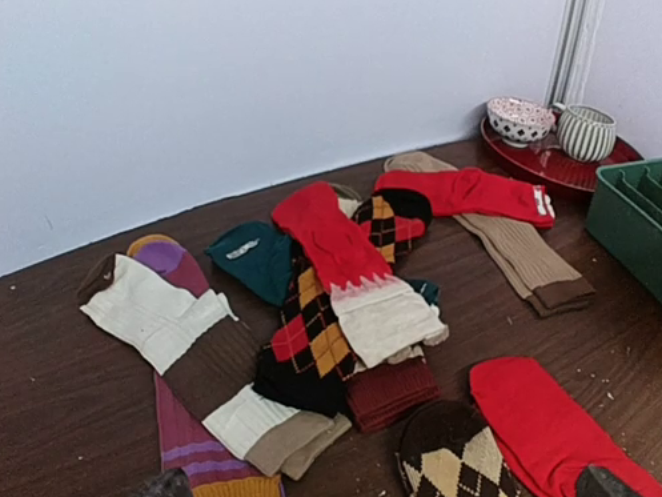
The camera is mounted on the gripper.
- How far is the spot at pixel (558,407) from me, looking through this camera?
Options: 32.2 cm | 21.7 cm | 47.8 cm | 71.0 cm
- 32.2 cm
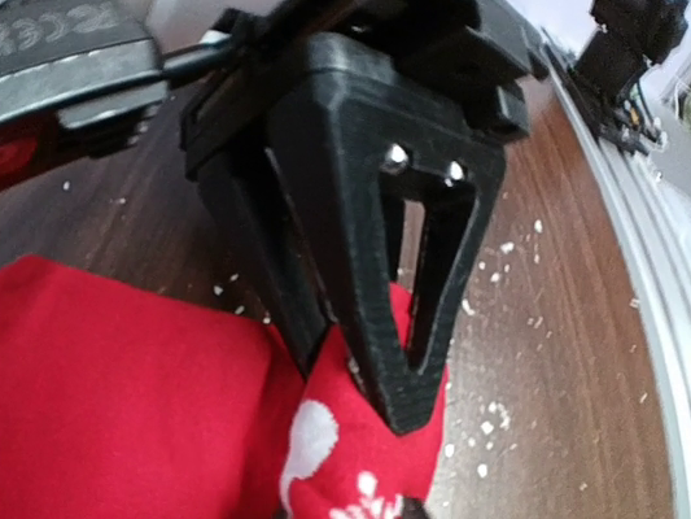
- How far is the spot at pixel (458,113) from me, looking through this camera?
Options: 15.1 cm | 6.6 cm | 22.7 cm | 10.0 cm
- 10.0 cm
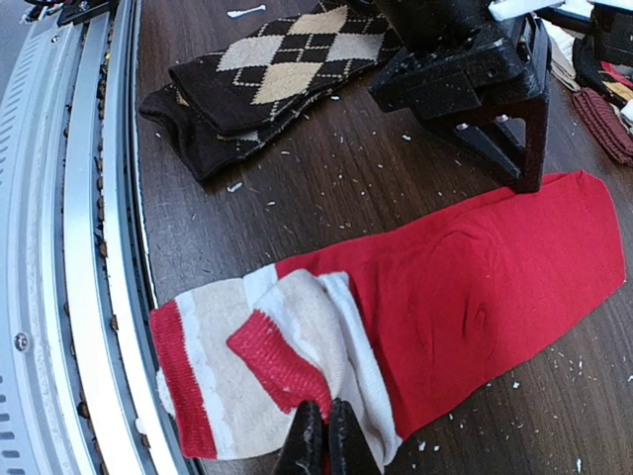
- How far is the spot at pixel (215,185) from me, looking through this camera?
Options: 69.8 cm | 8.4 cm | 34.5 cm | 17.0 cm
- 17.0 cm
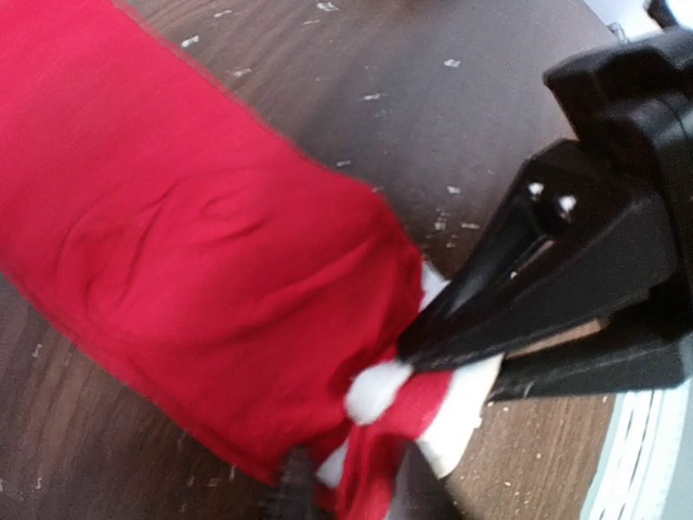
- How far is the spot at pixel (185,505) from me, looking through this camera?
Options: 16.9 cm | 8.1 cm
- 8.1 cm
